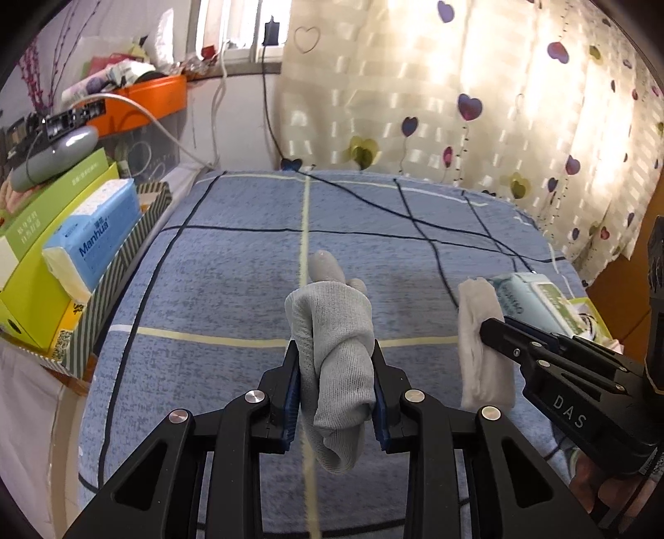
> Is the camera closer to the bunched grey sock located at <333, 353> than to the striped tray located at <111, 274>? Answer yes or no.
Yes.
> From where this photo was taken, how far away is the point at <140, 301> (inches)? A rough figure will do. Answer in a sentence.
Seen from the camera, the point at <140, 301> lies at a depth of 8 inches.
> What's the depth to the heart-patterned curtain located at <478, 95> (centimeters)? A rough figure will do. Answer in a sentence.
The heart-patterned curtain located at <478, 95> is at a depth of 38 centimeters.
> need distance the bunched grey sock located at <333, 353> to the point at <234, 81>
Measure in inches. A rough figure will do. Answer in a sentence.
As the crow flies, the bunched grey sock located at <333, 353> to the point at <234, 81> is 22 inches.
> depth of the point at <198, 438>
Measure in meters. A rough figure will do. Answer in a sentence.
The distance from the camera to the point at <198, 438> is 0.06 meters.
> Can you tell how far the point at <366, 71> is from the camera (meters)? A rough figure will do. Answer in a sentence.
The estimated depth of the point at <366, 71> from the camera is 0.33 meters.
